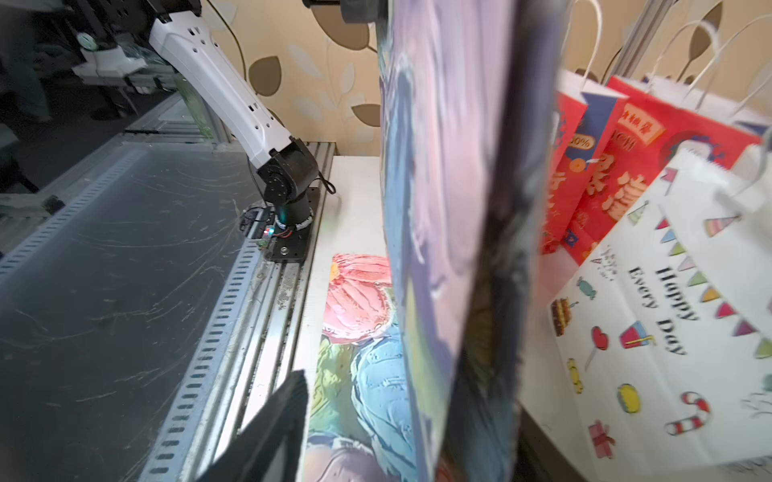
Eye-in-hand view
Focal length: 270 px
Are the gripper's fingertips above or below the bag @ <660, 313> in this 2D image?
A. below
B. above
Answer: A.
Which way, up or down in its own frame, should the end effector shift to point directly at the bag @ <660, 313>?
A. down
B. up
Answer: A.
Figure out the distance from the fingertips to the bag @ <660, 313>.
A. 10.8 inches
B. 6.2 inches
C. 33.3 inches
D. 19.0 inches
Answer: A.
